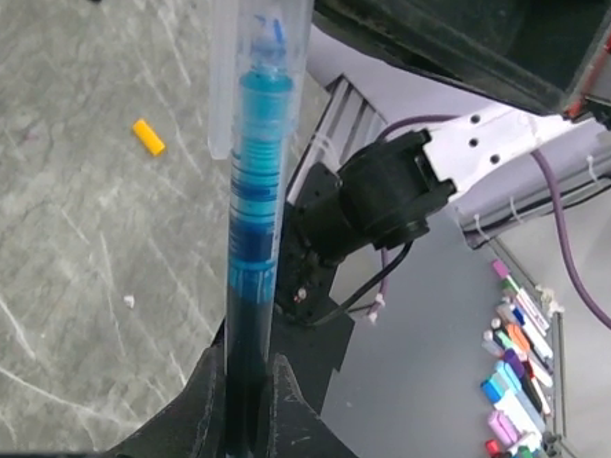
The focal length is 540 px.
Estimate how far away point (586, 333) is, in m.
1.030
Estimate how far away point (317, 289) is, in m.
0.518
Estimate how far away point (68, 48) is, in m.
0.435
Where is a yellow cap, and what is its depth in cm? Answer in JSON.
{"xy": [143, 131], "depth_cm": 44.8}
